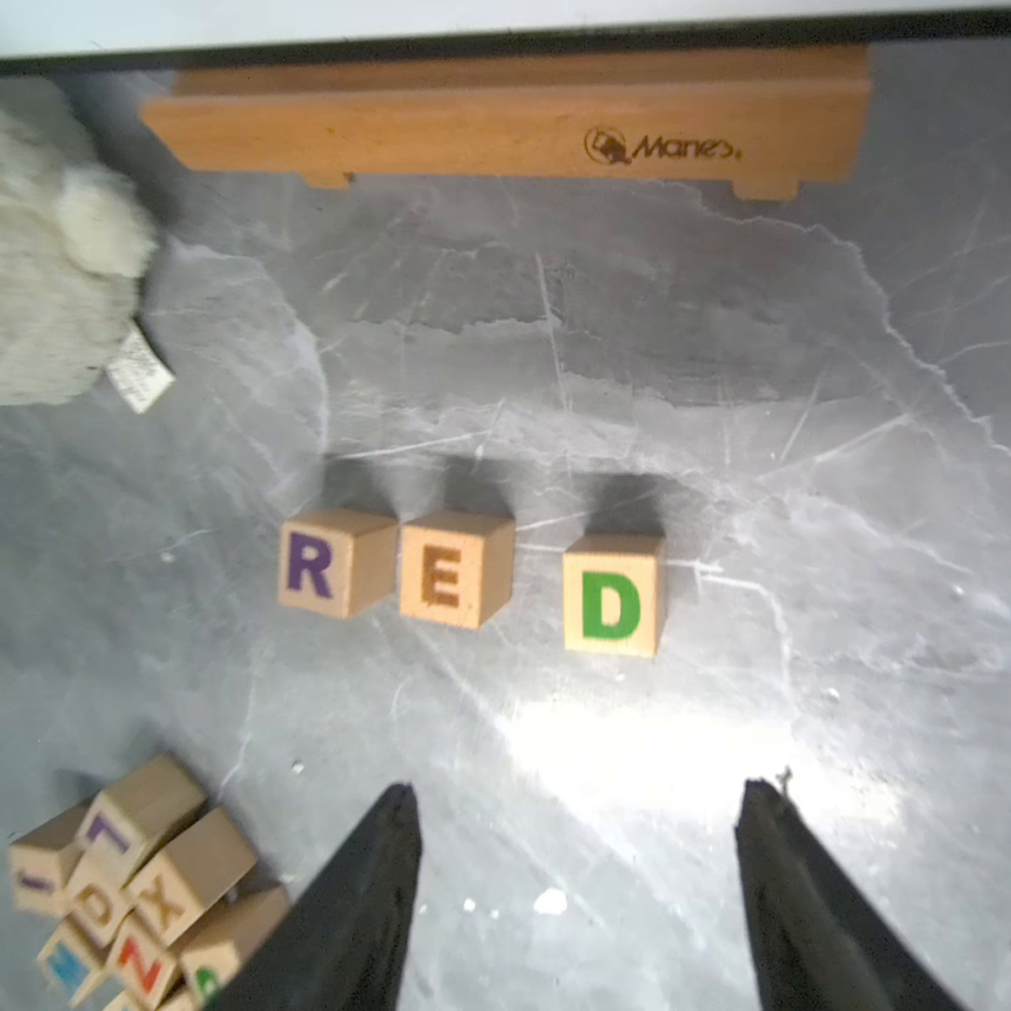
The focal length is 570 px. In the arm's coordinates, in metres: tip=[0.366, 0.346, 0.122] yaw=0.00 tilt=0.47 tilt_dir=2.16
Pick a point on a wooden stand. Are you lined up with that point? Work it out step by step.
Wooden stand: at (507, 114)
Where the gripper would land: (634, 653)
Error right in the picture ≈ -0.030 m
Error up in the picture ≈ 0.134 m
Picture right, in the arm's axes = (cos(yaw), sin(yaw)) = (cos(0.00), sin(0.00)) = (1.000, 0.000)
Picture up, in the arm's axes = (-sin(yaw), cos(yaw)) = (0.000, 1.000)
Move = error right · picture right + error up · picture up = -0.030 · (1.000, 0.000) + 0.134 · (0.000, 1.000) = (-0.030, 0.134) m
Target = tip + move = (0.366, 0.346) + (-0.030, 0.134) = (0.336, 0.480) m
Distance to move = √((-0.030)² + 0.134²) = 0.137 m
Lined up (within 0.02 m)? 0.137 ≥ 0.02, so no
